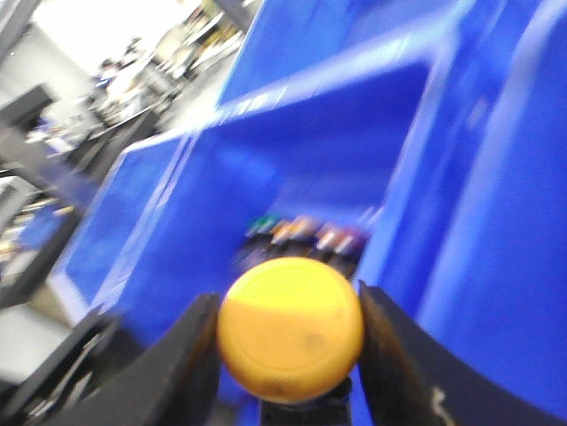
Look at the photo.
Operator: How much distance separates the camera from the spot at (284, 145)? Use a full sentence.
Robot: The range from the camera to the spot at (284, 145) is 23 in.
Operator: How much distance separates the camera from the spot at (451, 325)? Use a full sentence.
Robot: The range from the camera to the spot at (451, 325) is 8 in.
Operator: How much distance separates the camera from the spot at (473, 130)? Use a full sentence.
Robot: The range from the camera to the spot at (473, 130) is 12 in.
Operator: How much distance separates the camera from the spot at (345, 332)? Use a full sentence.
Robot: The range from the camera to the spot at (345, 332) is 4 in.
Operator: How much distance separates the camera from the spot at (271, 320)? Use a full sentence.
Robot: The range from the camera to the spot at (271, 320) is 4 in.
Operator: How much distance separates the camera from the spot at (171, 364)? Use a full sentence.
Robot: The range from the camera to the spot at (171, 364) is 3 in.
